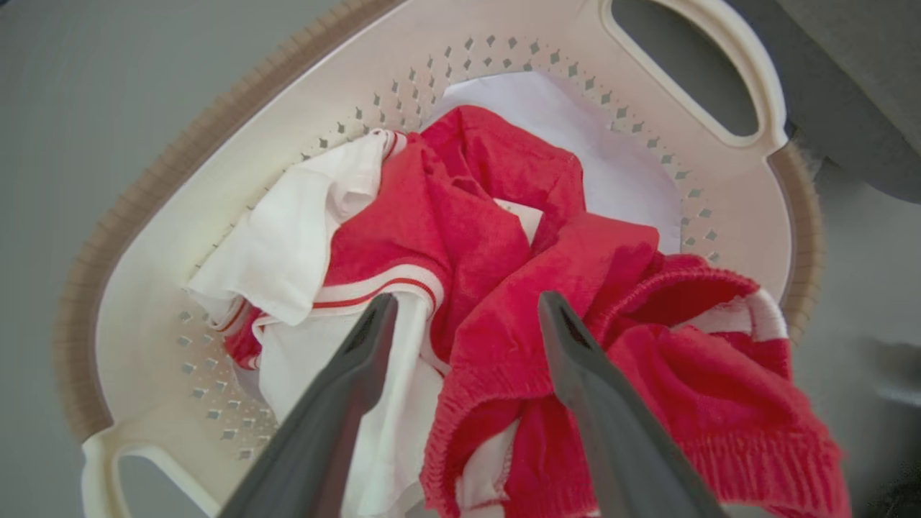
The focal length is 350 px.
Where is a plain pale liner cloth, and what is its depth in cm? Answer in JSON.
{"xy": [618, 165], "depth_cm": 22.8}
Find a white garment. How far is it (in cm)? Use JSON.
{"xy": [288, 237], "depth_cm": 17.4}
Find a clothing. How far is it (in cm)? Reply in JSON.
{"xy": [468, 237], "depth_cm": 17.5}
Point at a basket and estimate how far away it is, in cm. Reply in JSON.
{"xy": [504, 29], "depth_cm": 20.2}
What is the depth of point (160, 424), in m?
0.149
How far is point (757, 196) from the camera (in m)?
0.168
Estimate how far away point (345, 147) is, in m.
0.204
